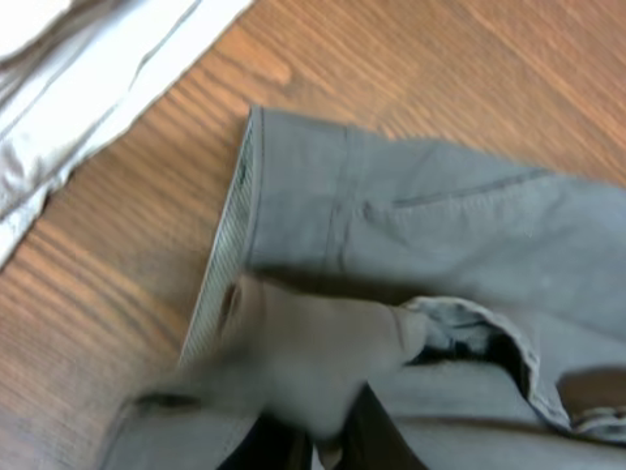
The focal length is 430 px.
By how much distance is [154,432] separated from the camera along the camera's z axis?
18.4cm

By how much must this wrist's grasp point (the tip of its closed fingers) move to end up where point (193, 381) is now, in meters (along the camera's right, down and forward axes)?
(-0.055, 0.030, 0.092)

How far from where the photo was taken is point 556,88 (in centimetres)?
23.0

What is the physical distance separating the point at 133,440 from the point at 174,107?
0.484 feet

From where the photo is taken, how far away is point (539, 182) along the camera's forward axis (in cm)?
22.2

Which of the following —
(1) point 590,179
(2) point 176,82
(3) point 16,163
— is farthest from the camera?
(1) point 590,179

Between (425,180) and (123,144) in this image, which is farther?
(425,180)

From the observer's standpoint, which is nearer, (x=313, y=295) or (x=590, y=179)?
(x=313, y=295)

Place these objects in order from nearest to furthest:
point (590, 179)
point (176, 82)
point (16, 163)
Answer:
1. point (16, 163)
2. point (176, 82)
3. point (590, 179)

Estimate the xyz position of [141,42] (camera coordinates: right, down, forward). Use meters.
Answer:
(-0.074, -0.083, 0.184)

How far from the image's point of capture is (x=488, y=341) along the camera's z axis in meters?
0.212

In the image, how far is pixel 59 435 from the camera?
0.180 meters

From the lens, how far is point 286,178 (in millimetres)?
199

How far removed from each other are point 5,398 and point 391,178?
0.194m

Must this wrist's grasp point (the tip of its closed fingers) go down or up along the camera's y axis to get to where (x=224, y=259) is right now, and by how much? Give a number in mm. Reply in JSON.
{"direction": "up", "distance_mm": 23}

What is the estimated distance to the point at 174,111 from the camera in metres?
0.195

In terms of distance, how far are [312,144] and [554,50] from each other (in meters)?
0.152

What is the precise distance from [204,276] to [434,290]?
0.114 meters

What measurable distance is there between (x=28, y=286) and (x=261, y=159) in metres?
0.113

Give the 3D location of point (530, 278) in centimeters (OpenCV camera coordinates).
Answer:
(11.7, 2.3, 22.2)

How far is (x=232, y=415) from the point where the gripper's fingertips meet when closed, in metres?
0.105

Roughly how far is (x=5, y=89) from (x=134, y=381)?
12.9 cm

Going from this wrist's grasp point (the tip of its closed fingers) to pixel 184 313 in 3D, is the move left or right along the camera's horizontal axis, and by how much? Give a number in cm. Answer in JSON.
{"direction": "left", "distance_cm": 6.0}

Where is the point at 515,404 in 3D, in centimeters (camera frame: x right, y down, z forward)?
(10.5, 8.8, 21.4)

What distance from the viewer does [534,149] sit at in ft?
0.739

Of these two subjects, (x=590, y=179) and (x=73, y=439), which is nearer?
(x=73, y=439)

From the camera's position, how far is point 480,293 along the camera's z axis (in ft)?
0.716
